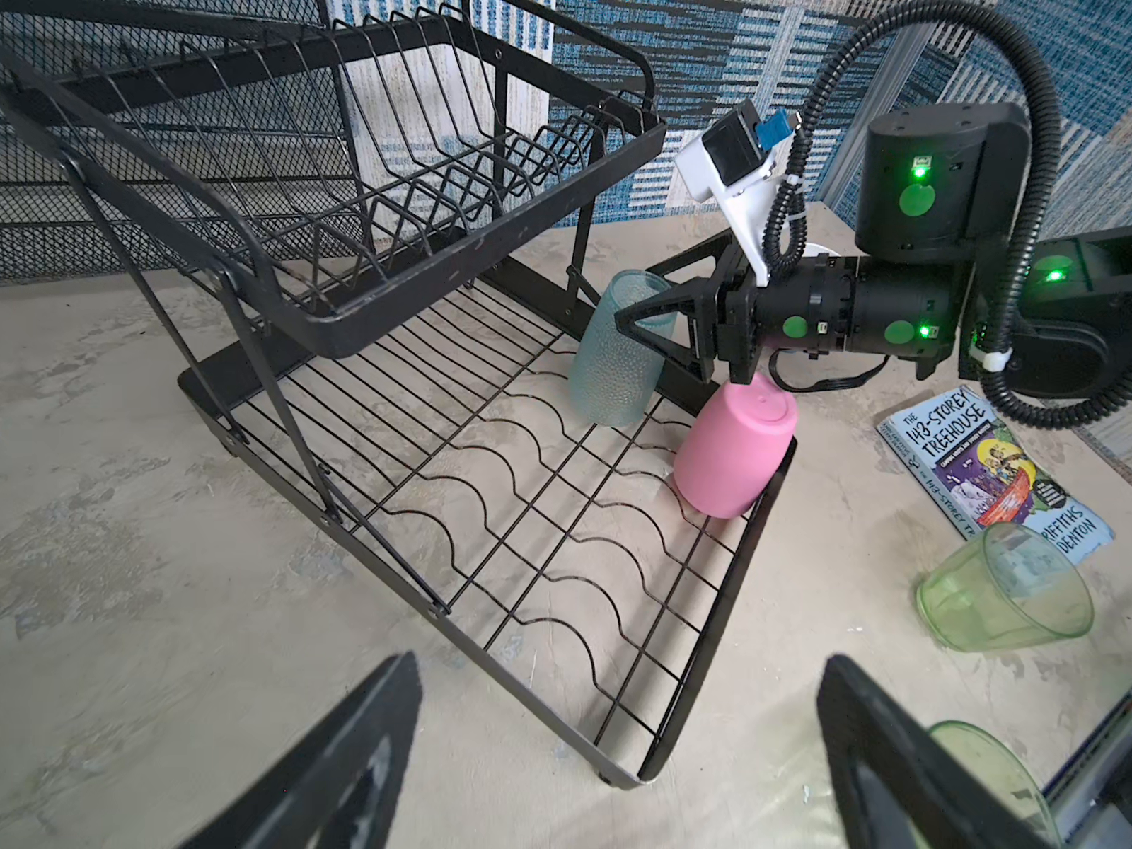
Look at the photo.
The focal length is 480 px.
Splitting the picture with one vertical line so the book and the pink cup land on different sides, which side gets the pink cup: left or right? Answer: left
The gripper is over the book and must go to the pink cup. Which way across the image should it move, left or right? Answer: left
